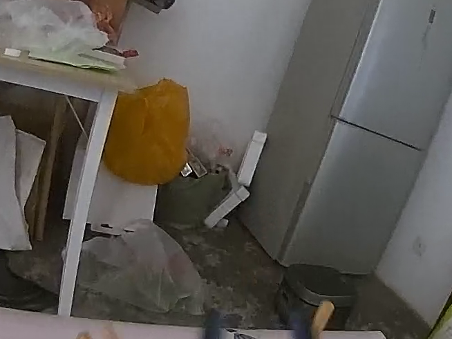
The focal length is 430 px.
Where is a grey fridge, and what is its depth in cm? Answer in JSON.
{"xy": [377, 55], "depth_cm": 169.8}
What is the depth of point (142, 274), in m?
1.309
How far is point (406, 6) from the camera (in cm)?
163.6
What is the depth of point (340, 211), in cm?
197.8
